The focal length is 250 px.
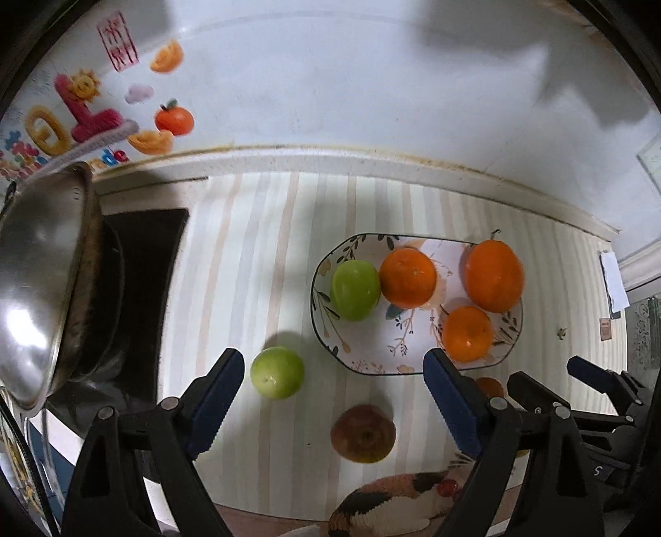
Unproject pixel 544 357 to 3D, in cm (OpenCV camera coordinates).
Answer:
(33.3, 12.2, 28.0)

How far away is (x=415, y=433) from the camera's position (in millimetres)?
250

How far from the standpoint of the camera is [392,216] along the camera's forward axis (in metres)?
0.332

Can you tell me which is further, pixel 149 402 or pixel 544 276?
pixel 544 276

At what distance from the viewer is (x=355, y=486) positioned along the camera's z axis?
22.7 cm

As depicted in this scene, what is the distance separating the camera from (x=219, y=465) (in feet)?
0.740

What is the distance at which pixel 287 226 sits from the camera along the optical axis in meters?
0.319

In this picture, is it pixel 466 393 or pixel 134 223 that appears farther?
pixel 134 223

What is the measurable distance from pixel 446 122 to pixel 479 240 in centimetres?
17.8

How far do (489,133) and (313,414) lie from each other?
0.407 meters

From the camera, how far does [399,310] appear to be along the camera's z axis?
0.939 ft

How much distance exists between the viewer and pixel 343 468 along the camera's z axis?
235 mm

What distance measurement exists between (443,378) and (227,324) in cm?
25.3

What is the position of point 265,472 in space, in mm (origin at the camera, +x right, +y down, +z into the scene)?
(-78, 227, 228)

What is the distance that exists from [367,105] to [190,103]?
0.706ft

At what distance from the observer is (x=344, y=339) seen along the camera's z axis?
26.8 cm

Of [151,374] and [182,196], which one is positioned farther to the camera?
[182,196]
